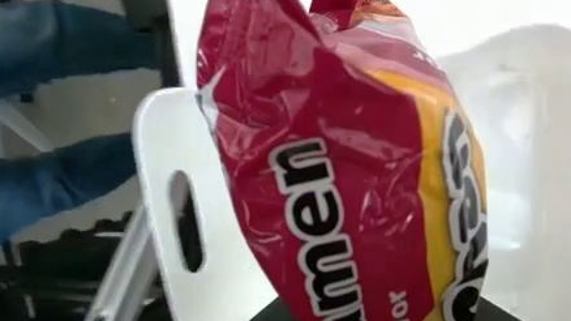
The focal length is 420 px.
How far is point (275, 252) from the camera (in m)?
0.06
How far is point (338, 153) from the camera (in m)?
0.06
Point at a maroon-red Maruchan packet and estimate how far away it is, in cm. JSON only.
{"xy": [350, 149], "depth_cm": 6.0}
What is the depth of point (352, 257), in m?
0.06
